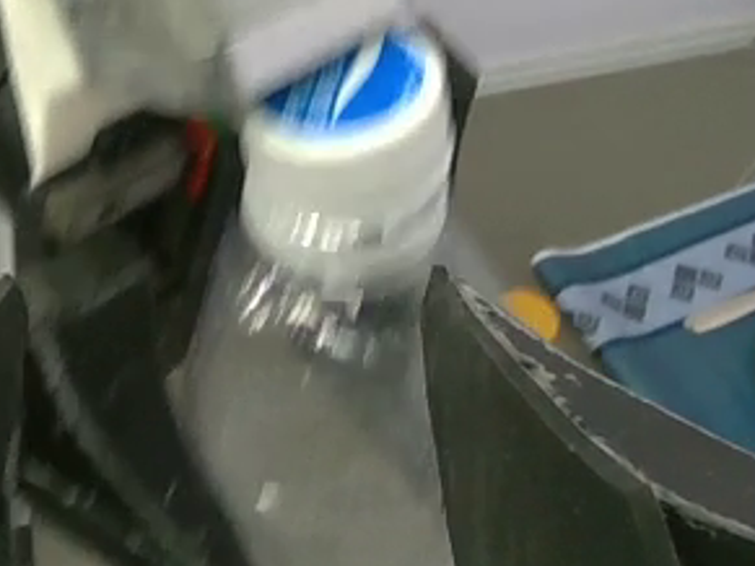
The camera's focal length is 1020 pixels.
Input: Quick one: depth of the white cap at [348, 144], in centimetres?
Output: 13.5 centimetres
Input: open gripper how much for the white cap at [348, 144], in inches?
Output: 1.1 inches
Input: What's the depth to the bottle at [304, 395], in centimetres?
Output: 17.0 centimetres
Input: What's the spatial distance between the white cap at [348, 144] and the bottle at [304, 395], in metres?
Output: 0.055 metres
